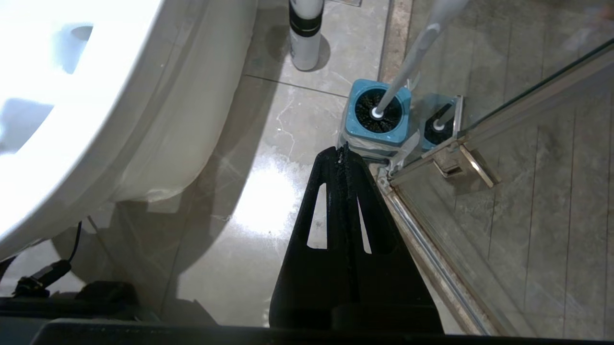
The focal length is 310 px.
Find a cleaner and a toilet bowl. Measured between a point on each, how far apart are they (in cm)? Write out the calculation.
Cleaner: pixel (303, 49), depth ~ 63.4 cm
Toilet bowl: pixel (120, 68), depth ~ 26.6 cm
Gap in the image plane ~ 22.5 cm
Depth gap = 63.4 - 26.6 = 36.8 cm
Straight-line distance = sqrt(gap in the image plane**2 + depth gap**2) = sqrt(22.5**2 + 36.8**2) = 43.1 cm
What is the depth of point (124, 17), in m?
0.275
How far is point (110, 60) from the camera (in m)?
0.267
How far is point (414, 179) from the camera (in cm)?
49.0
